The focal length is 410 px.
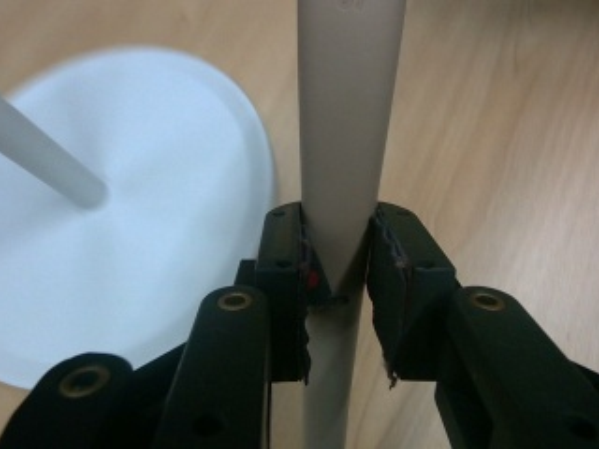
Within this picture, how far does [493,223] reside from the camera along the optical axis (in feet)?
0.690

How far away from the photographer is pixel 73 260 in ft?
0.741

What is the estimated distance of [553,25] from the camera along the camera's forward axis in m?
0.248

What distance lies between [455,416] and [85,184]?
0.211 metres

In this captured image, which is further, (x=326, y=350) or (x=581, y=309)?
(x=581, y=309)

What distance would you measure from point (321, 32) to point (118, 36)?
0.936 feet

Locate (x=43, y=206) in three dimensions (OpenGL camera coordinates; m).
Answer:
(-0.153, 0.011, -0.241)

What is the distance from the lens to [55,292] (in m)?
0.220

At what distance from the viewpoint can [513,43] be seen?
24.8 centimetres

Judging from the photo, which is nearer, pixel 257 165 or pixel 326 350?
pixel 326 350

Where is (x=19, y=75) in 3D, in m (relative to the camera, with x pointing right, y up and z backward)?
(-0.207, 0.110, -0.298)

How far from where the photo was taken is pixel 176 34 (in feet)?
0.953

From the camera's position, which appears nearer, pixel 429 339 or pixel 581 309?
pixel 429 339

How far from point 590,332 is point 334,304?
14.9 centimetres

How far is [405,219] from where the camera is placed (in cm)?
9.5

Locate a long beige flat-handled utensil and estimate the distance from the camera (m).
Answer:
[349, 120], 0.079 m

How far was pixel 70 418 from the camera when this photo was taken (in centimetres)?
5.1
